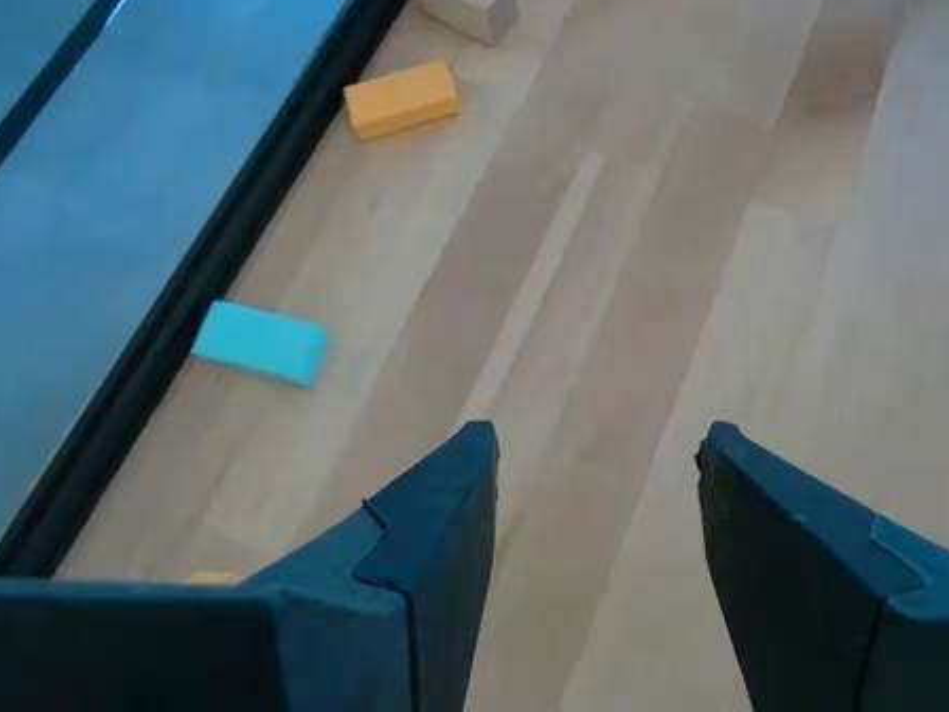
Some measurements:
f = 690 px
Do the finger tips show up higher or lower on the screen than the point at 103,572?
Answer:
higher
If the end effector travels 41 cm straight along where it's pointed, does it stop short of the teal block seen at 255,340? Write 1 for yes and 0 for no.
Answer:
0
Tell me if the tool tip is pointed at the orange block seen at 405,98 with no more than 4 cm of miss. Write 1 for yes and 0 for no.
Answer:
0
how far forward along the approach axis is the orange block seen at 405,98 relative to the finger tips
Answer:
approximately 0.320 m
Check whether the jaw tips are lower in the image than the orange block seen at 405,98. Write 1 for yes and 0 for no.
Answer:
1
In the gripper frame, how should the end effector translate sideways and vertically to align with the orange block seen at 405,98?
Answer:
0.086 m to the left, 0.051 m up
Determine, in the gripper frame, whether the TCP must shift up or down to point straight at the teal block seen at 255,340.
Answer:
down
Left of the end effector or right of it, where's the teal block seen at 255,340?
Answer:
left
